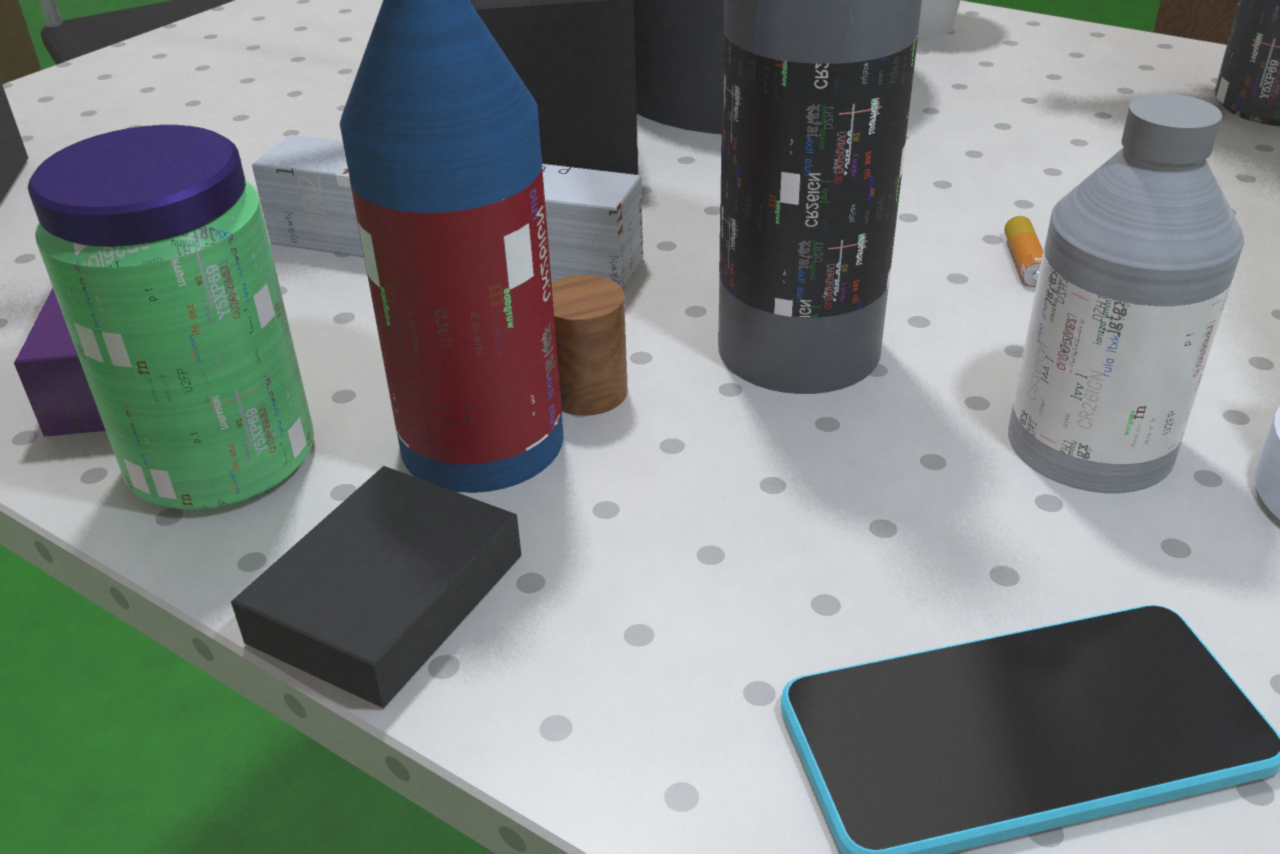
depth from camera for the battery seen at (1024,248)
Approx. 60.7 cm
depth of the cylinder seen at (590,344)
Approx. 50.3 cm
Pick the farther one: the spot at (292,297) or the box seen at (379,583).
The spot at (292,297)
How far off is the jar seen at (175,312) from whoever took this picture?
Approx. 42.2 cm
